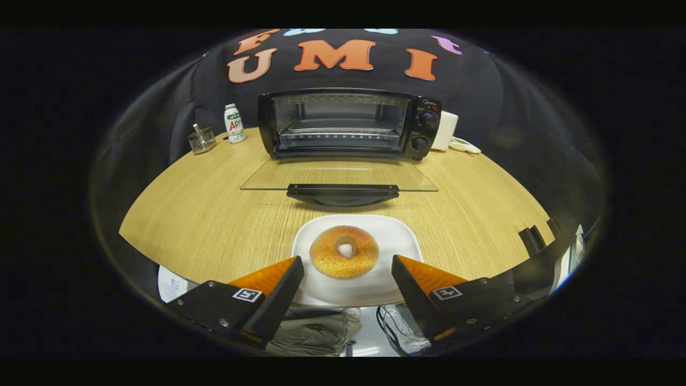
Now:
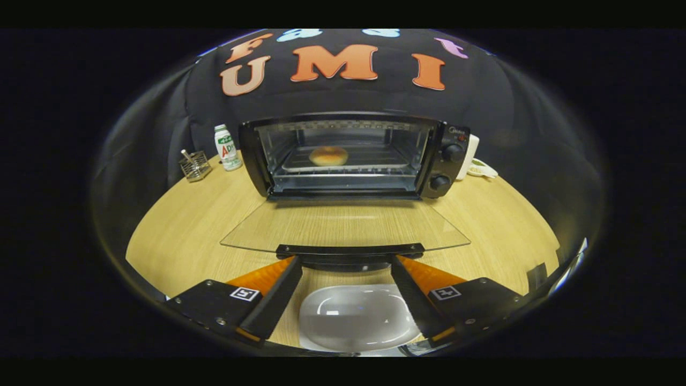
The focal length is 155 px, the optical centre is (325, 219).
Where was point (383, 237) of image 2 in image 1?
[371, 181]
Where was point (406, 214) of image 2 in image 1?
[392, 168]
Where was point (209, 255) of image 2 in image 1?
[216, 201]
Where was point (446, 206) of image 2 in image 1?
[429, 167]
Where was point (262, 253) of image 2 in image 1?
[266, 193]
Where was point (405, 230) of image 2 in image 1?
[391, 178]
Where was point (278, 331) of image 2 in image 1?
[278, 249]
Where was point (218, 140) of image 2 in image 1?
[228, 116]
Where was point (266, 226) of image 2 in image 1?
[270, 175]
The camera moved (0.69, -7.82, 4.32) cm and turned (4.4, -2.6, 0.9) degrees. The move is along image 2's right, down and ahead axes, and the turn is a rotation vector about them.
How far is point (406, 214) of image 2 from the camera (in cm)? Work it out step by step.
Match in image 1: (392, 168)
Lens distortion: too large to triangulate
Depth ~ 25.6 cm
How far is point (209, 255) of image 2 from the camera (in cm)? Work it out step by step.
Match in image 1: (216, 201)
Lens distortion: too large to triangulate
Depth ~ 20.2 cm
